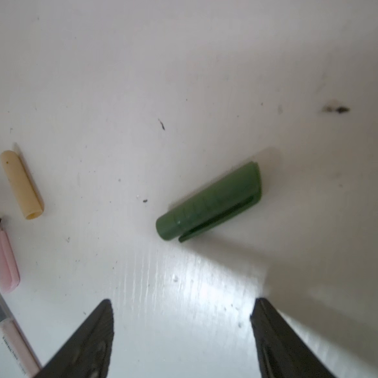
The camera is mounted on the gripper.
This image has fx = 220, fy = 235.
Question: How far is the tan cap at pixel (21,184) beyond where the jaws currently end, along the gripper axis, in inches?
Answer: 3.8 inches.

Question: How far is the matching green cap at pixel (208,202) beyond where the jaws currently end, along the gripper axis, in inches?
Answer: 1.1 inches.

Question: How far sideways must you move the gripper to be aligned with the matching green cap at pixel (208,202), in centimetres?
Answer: Right: 1.3 centimetres.

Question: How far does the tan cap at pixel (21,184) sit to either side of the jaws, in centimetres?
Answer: Left: 12.8 centimetres.

